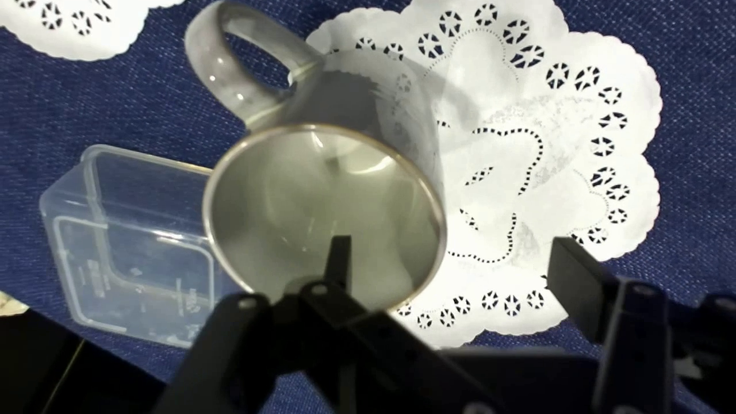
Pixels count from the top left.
What distance separates the doily at 552,132 from the camera? Round it.
24 centimetres
How far does the camera sit from the spot at pixel 115,218? Round it.
24 centimetres
How far is the spot at pixel 650,165 from me, looking through this camera? Round it.
25 centimetres
Q: distance between the spot at pixel 115,218 and the doily at 552,132? Round it.
25 centimetres
Guess how far the spot at pixel 670,18 is from the lens. Round it.
21 centimetres
What's the camera depth reading for the spot at pixel 530,379? Round it.
9 centimetres
depth check: the spot at pixel 662,277 beyond the spot at pixel 708,23? Write 1 for yes and 0 for no.
1
